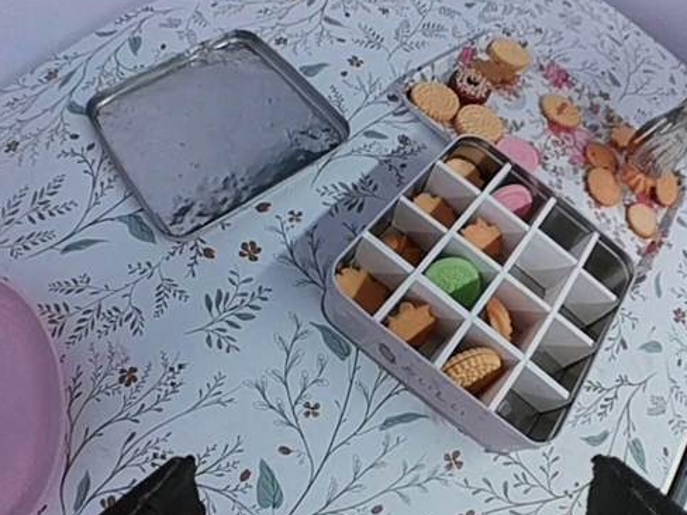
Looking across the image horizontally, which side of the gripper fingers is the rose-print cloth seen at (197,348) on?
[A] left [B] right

A

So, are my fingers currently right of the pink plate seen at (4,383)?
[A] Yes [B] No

A

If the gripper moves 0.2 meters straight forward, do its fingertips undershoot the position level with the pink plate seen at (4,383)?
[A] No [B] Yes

A

